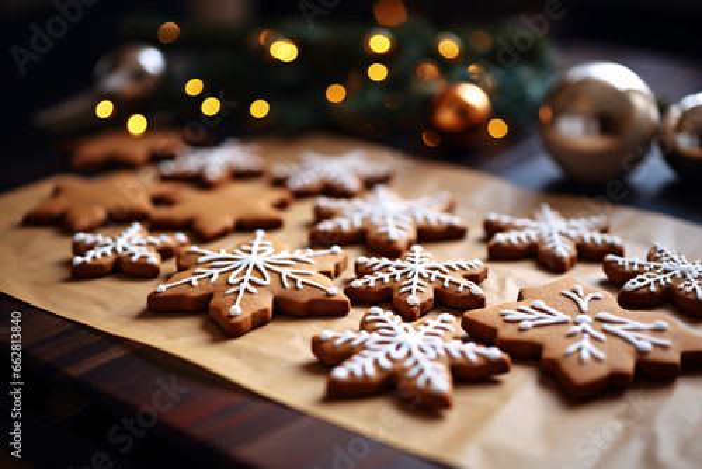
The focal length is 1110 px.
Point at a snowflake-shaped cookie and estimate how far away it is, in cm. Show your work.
Position in the image: (254, 284)
Edges: (149, 295), (344, 267)
Size in the image = √((344 - 149)² + (295 - 267)²) = 197 px
True size ≈ 8.7 cm
Distance from the camera = focal length · true size / size in the image = 1110 · 8.7 / 197 = 49.0 cm
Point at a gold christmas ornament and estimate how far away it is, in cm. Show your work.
Position in the image: (598, 121)
Edges: (572, 179), (625, 68)
Size in the image = √((625 - 572)² + (179 - 68)²) = 123 px
True size ≈ 6.4 cm
Distance from the camera = focal length · true size / size in the image = 1110 · 6.4 / 123 = 57.8 cm
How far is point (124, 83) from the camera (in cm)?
67.7
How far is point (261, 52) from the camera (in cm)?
69.3
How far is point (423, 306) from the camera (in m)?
0.480
